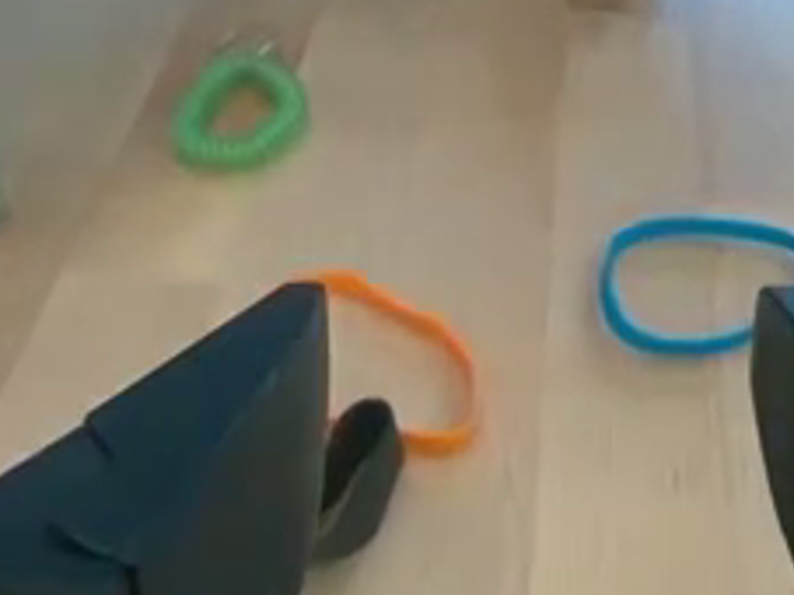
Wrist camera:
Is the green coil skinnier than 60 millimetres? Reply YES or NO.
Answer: YES.
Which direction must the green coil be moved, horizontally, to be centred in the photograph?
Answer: right
